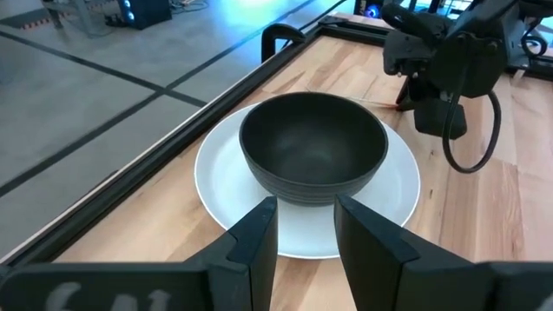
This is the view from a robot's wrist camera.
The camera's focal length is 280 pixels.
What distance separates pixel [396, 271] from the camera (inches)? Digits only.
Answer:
2.4
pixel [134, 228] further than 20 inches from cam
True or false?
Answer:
false
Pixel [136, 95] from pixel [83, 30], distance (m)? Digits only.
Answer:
1.493
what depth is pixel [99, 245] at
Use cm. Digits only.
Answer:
27.2
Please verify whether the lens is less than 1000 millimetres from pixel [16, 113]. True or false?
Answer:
false
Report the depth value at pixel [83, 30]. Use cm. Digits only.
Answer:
278.4
